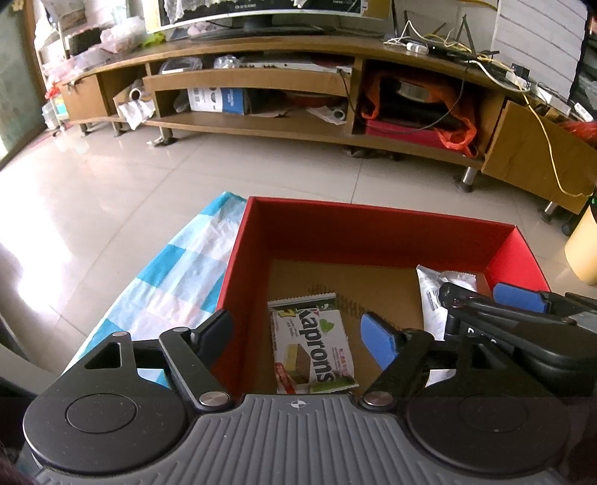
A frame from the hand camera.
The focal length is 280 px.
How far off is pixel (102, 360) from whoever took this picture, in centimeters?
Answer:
7.2 centimeters
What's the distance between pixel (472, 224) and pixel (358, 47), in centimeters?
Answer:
56.3 centimeters
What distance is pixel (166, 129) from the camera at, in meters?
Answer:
0.919 meters
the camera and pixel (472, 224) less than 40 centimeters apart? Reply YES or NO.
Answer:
YES
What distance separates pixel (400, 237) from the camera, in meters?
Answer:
0.252 meters
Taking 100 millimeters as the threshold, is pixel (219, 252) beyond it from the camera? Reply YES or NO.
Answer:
YES
